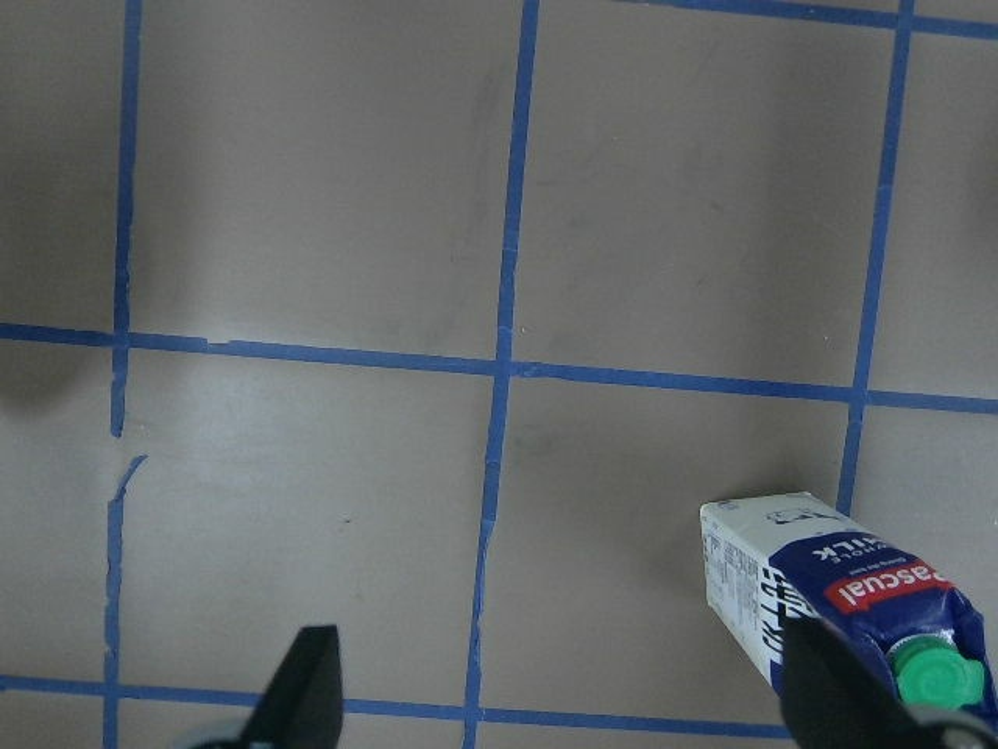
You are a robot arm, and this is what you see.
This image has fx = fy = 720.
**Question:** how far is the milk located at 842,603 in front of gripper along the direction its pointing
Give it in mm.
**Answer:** 156 mm

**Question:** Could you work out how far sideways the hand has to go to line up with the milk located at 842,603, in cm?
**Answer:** right by 13.9 cm

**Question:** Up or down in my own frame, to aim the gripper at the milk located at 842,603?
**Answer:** down

